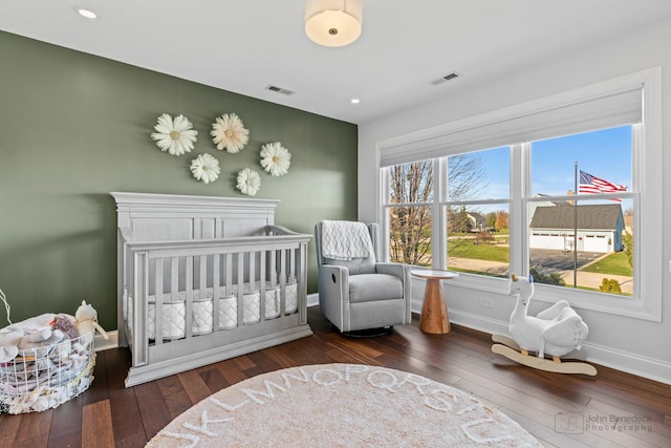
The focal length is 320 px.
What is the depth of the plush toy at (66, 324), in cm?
199.4
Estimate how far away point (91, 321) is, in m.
2.129
